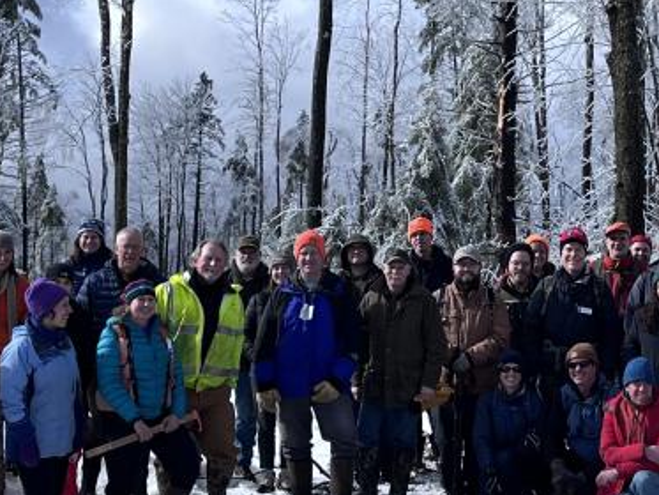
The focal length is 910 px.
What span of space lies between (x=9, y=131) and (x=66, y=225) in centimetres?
1931

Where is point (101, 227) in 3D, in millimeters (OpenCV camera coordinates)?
(-1682, -148, 6898)

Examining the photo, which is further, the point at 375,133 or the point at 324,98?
the point at 375,133

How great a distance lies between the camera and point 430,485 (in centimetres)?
722

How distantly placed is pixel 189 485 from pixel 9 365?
136cm

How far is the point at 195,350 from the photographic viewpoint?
6.19m

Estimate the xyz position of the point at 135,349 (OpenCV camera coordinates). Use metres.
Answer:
(-1.20, 0.63, 5.74)

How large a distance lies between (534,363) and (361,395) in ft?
4.26

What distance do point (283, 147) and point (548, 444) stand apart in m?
49.9

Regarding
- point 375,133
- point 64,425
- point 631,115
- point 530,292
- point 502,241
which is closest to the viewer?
point 64,425

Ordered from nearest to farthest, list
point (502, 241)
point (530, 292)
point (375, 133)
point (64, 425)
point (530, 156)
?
point (64, 425), point (530, 292), point (502, 241), point (530, 156), point (375, 133)

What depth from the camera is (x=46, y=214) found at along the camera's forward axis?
49935mm

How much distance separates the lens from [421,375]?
6366 millimetres

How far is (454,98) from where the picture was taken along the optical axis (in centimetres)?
2004

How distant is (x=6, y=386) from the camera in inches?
212

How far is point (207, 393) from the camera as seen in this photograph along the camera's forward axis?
20.8ft

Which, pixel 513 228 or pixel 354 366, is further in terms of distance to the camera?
pixel 513 228

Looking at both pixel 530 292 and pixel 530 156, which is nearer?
pixel 530 292

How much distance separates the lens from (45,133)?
114 feet

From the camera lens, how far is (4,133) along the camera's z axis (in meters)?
33.7

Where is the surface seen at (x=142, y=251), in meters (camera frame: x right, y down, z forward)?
(-1.29, 0.03, 6.42)

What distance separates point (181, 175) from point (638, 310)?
155ft

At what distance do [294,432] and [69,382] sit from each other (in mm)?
1598
